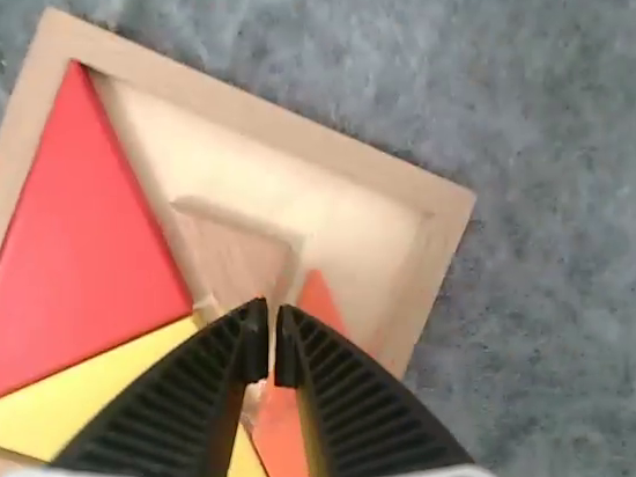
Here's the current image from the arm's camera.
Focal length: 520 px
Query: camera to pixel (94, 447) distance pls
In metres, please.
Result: 0.080 metres.
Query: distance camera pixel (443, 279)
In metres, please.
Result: 0.160 metres.
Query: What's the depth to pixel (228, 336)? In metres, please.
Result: 0.112 metres.
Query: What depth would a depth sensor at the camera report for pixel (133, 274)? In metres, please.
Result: 0.135 metres.
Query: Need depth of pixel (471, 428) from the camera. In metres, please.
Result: 0.167 metres.
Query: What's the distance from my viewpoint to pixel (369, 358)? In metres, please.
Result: 0.105 metres.
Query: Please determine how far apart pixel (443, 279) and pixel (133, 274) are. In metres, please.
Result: 0.089 metres.
